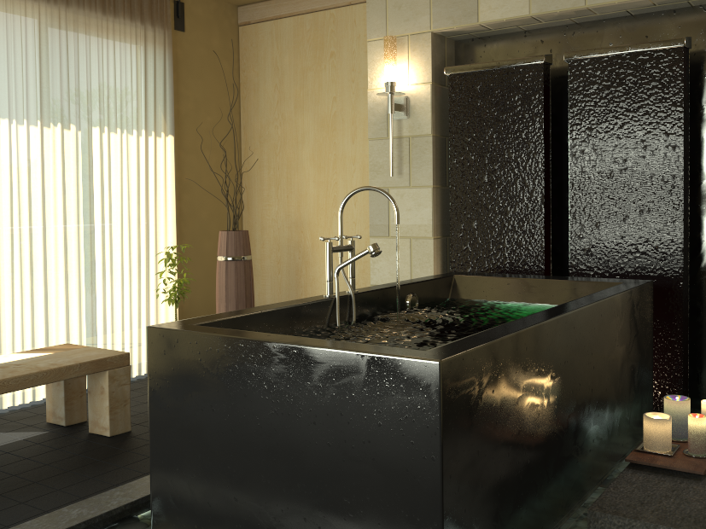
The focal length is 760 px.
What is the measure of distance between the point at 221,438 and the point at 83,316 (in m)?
2.70

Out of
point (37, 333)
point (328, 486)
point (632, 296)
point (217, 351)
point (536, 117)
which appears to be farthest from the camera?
point (37, 333)

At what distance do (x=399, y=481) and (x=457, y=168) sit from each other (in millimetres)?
2778

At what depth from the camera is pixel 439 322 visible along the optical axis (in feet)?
10.4

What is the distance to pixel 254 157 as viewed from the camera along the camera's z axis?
5.74 meters

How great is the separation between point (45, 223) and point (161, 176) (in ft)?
3.02

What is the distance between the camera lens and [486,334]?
220 centimetres

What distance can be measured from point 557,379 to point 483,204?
6.49 feet

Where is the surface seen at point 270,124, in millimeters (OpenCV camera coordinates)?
(-619, -1043, 5633)

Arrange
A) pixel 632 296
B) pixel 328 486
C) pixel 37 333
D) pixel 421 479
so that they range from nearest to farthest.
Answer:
1. pixel 421 479
2. pixel 328 486
3. pixel 632 296
4. pixel 37 333

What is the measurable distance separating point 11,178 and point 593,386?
329 cm

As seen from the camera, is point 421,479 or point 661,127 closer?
point 421,479

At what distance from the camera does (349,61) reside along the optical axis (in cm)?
518

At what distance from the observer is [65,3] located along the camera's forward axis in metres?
4.49

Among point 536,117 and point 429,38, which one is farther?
point 429,38

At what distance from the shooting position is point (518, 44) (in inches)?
175

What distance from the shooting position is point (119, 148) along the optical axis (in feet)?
16.0

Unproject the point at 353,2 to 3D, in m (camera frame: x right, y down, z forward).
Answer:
(0.00, -1.80, 5.13)

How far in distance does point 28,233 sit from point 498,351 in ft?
10.6

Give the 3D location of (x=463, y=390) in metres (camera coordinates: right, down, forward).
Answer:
(0.28, 0.32, 1.95)

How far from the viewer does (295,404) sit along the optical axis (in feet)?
6.94

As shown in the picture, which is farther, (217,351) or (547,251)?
(547,251)

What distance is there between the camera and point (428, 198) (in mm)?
4538
